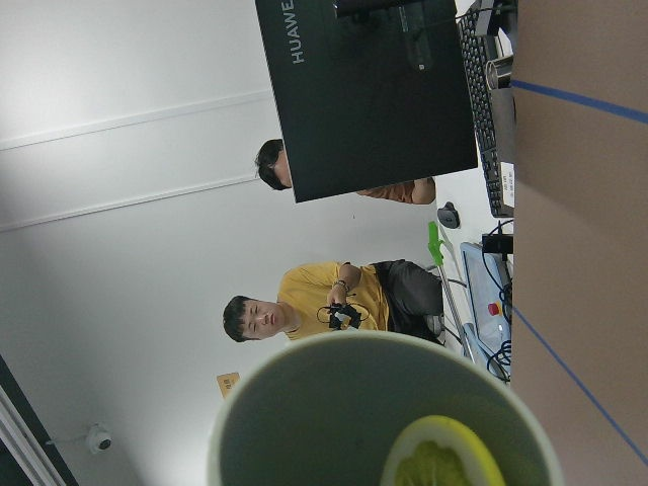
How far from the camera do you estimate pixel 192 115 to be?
2.538 metres

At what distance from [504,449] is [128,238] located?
2833 millimetres

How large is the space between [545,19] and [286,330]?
5.743ft

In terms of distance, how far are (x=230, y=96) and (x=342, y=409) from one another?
8.350ft

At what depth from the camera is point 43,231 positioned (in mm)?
2652

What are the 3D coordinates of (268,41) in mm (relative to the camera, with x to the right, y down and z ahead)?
(-88, -317, 739)

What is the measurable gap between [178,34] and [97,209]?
1.054 meters

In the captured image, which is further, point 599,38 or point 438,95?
point 438,95

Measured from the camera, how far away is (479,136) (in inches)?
41.16

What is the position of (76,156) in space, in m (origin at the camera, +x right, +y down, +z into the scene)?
(-1.347, -0.462, 2.537)

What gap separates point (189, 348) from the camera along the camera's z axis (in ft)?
9.896

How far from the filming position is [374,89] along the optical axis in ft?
2.493

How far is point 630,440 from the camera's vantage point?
0.585m

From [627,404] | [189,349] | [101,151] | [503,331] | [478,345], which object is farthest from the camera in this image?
[189,349]

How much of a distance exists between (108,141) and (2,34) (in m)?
0.687

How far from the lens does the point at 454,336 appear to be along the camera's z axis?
1631 millimetres

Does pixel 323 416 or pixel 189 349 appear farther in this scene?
pixel 189 349

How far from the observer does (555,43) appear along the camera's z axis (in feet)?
1.857

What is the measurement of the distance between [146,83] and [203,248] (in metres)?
0.962

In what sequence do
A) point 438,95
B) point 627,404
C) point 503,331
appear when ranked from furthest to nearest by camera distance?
1. point 503,331
2. point 438,95
3. point 627,404

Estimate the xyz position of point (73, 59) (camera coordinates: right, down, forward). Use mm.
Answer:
(-1282, -931, 2381)

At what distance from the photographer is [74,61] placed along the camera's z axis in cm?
238.5

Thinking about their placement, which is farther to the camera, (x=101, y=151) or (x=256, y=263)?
(x=256, y=263)
